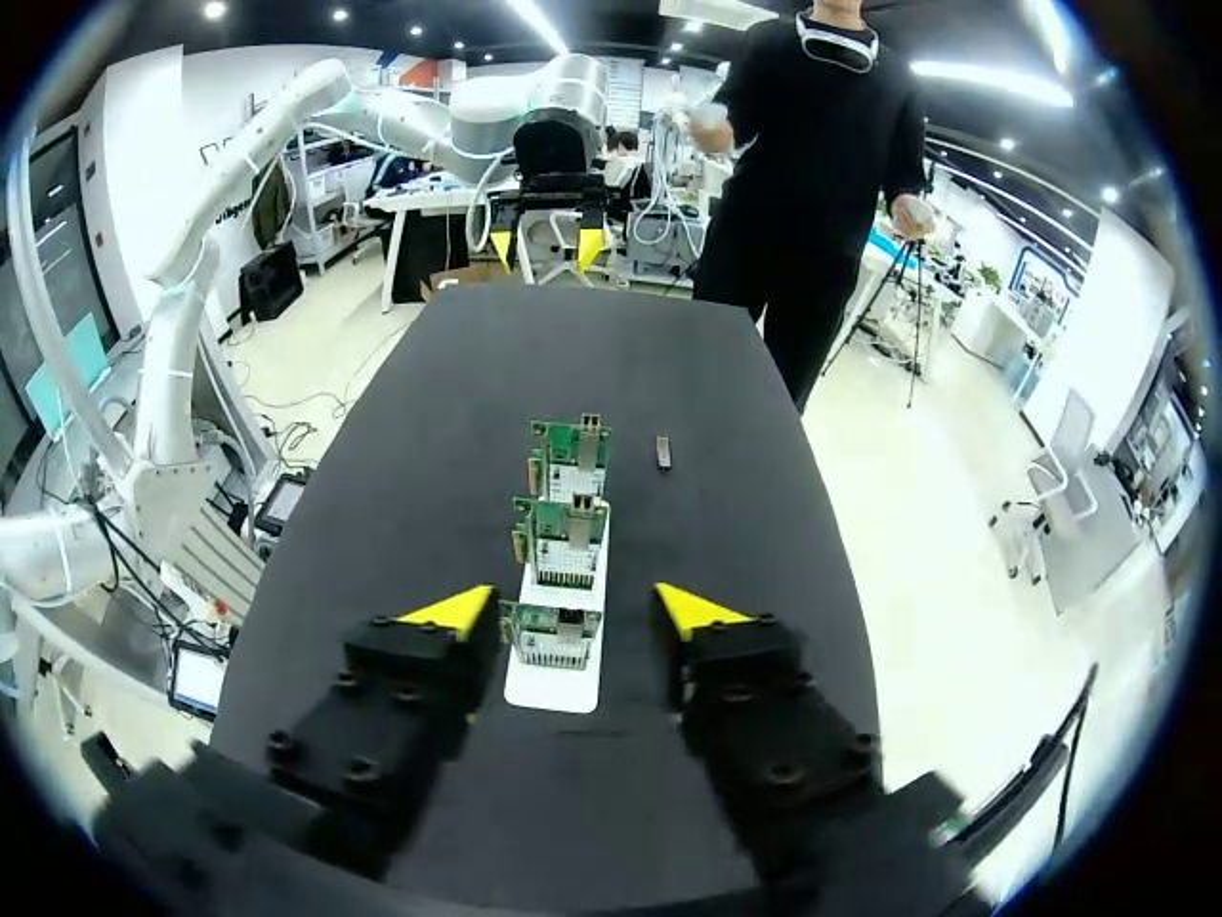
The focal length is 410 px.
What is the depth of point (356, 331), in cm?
213.6
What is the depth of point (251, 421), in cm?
118.9
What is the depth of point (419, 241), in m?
2.088
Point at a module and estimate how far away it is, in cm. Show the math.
Position in the image: (566, 467)
Endpoints: (529, 458), (608, 458)
Size in the image = 608 − 529 = 79 px
Physical size ≈ 6.7 cm
Depth = focal length × physical size ÷ size in the image = 410 × 6.7 ÷ 79 = 34.8 cm
